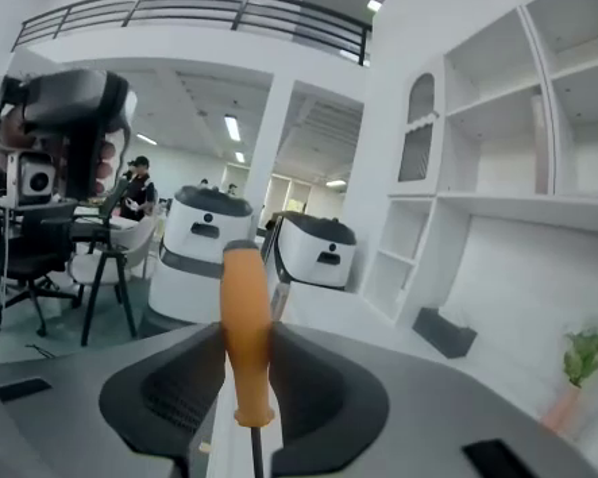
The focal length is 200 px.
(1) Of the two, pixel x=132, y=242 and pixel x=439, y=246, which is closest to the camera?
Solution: Pixel x=439, y=246
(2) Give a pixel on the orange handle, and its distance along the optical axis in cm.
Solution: x=245, y=309, 10.3 centimeters
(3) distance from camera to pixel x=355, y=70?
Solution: Roughly 176.5 centimeters
